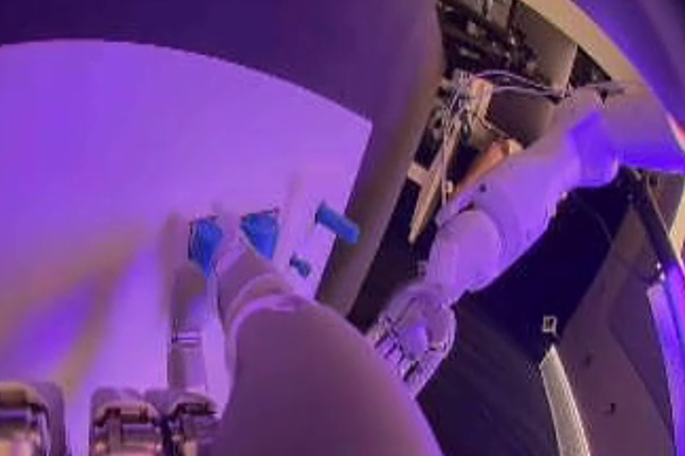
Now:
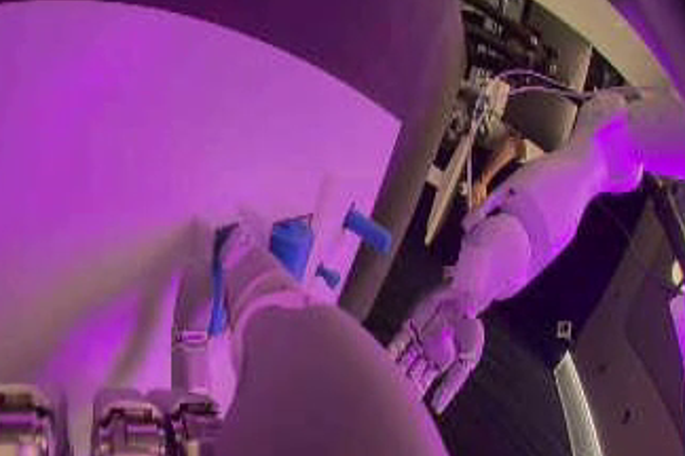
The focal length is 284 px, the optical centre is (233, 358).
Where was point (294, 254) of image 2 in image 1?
[262, 244]
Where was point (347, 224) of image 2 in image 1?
[318, 219]
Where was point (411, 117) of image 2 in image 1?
[382, 119]
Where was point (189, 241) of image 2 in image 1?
[173, 235]
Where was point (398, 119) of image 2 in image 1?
[369, 122]
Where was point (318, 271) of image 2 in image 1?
[291, 262]
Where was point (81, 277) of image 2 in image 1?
[85, 263]
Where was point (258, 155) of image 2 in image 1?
[233, 161]
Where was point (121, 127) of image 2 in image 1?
[119, 143]
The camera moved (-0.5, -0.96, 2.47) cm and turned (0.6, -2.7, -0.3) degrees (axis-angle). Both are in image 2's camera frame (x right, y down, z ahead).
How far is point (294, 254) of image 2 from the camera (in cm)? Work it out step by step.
Match in image 1: (262, 244)
Lens distortion: too large to triangulate
Depth ≈ 14.7 cm
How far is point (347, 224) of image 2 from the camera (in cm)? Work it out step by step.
Match in image 1: (318, 219)
Lens distortion: too large to triangulate
Depth ≈ 23.7 cm
